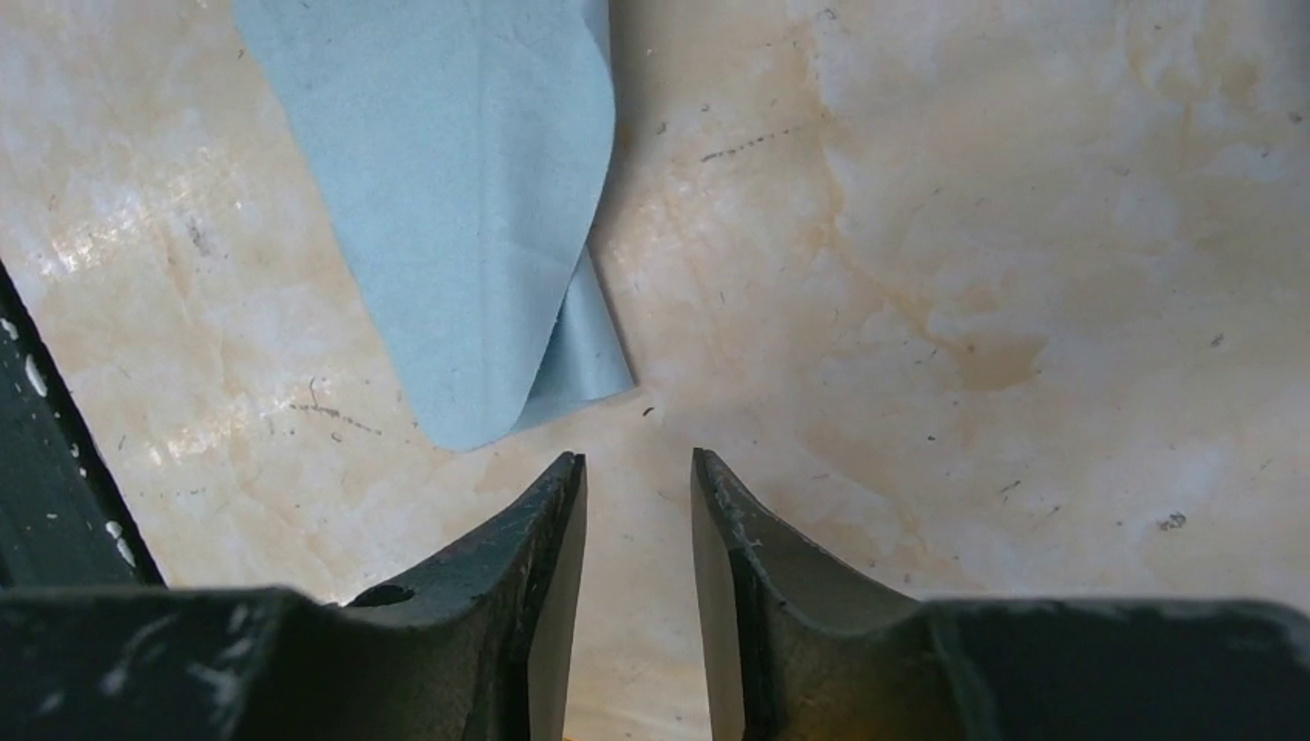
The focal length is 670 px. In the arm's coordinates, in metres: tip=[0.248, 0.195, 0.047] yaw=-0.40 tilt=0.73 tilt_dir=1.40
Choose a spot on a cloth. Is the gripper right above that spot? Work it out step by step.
Cloth: at (448, 96)
Spot straight below the gripper: (664, 430)
Gap right in the picture: about -0.059 m
Gap up in the picture: about 0.089 m
Picture right, in the arm's axes = (cos(yaw), sin(yaw)) = (cos(-0.40), sin(-0.40)) = (0.921, -0.389)
Picture up, in the arm's axes = (-sin(yaw), cos(yaw)) = (0.389, 0.921)
Move = gap right * picture right + gap up * picture up = -0.059 * (0.921, -0.389) + 0.089 * (0.389, 0.921) = (-0.020, 0.105) m
Goal = tip + move = (0.248, 0.195) + (-0.020, 0.105) = (0.228, 0.300) m
Length of the move = sqrt((-0.020)^2 + 0.105^2) = 0.107 m
Lined up (within 0.02 m)? 0.107 >= 0.02, so no
